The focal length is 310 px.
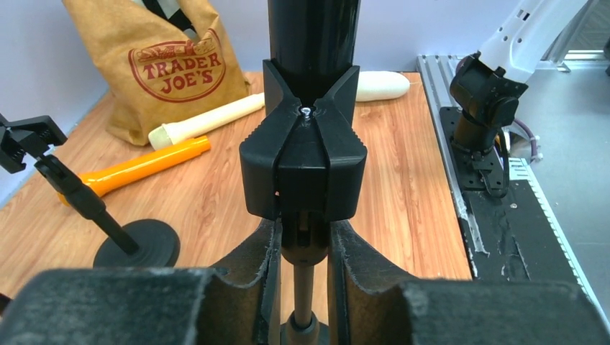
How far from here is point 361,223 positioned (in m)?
0.441

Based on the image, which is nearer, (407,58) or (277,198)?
(277,198)

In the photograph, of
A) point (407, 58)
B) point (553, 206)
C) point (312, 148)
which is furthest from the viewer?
point (407, 58)

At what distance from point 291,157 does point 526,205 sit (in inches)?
18.61

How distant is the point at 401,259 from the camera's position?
0.403 meters

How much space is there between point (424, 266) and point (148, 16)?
580 mm

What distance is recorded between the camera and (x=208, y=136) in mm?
582

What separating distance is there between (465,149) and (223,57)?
44.3 cm

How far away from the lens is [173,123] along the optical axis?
545 millimetres

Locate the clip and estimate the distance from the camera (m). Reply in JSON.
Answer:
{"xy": [302, 154], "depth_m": 0.093}

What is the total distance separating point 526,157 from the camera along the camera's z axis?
507mm

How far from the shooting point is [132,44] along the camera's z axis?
0.511 meters

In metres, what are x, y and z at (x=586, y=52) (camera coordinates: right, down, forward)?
(0.635, -0.284, 0.708)

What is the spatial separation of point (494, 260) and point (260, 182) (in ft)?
1.328

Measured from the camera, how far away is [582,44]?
72.9cm

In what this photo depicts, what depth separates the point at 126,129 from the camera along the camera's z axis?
572 millimetres

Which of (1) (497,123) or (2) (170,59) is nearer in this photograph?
(1) (497,123)

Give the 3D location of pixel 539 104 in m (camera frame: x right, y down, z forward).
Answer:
(0.443, -0.137, 0.596)
